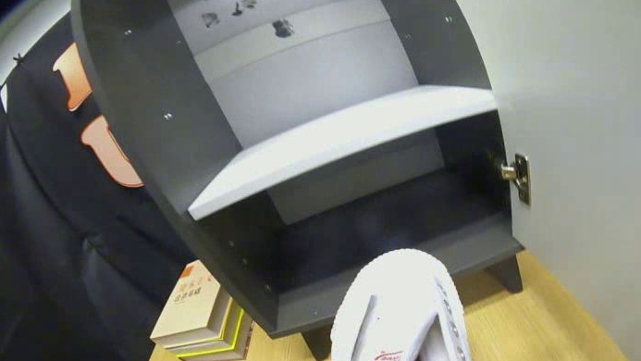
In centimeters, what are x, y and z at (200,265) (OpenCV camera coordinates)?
(-29.1, 21.6, 65.7)

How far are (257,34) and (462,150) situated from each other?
42.3 centimetres

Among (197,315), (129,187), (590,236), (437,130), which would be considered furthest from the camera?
(129,187)

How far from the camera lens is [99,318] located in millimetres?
745

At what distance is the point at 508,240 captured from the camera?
1.068 feet

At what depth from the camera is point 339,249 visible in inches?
18.06

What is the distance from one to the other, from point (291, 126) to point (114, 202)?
2.356 ft

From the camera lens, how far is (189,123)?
38.1cm

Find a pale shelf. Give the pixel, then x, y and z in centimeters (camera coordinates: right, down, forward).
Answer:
[338, 145], at (1.7, -3.8, 28.3)

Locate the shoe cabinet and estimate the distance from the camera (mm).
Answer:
(144, 113), 281 mm

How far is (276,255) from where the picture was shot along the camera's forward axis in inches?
18.70

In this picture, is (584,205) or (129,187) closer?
(584,205)

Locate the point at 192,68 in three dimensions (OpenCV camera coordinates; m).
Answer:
(-0.223, -0.236, 0.470)

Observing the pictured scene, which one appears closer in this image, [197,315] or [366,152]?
[197,315]

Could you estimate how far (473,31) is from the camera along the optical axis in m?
0.24

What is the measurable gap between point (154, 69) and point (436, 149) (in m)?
0.51

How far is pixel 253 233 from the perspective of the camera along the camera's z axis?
1.428 feet

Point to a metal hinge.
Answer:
[519,176]

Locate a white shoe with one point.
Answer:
(399,321)

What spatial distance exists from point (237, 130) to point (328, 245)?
0.975 feet

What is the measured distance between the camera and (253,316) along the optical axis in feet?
1.08
